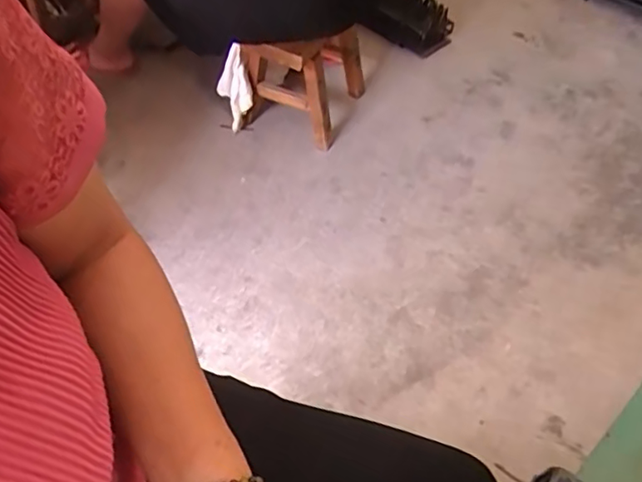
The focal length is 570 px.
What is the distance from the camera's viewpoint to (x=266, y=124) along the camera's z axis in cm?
156.5

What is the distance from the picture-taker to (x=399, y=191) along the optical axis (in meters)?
1.41

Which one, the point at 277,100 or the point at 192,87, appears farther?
the point at 192,87

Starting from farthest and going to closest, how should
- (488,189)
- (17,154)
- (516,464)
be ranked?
1. (488,189)
2. (516,464)
3. (17,154)

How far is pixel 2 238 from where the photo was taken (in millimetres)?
274

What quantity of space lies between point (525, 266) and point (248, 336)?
0.64 meters

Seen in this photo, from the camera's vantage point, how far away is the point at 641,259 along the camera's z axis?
1.34 metres

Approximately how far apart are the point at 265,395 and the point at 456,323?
2.384 ft

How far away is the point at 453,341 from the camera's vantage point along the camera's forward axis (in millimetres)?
1183

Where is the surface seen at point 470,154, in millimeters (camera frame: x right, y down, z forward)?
(399, -230, 1520)

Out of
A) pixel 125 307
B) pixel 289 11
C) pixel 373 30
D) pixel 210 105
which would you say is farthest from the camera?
pixel 373 30

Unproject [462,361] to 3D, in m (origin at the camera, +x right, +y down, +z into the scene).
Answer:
(0.284, 0.243, 1.140)

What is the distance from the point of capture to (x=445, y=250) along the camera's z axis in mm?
1318

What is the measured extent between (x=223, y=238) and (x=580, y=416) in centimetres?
85.0

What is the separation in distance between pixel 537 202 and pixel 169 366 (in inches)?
51.10

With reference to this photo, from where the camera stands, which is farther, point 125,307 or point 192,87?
point 192,87

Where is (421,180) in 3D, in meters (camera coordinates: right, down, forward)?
(0.255, -0.154, 1.447)

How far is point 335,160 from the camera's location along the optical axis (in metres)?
1.53

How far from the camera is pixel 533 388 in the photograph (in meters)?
1.15

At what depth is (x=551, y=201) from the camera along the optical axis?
146.6cm

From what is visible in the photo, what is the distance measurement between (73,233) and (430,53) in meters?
1.69

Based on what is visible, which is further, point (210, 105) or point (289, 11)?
point (210, 105)

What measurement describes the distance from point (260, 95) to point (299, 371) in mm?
780
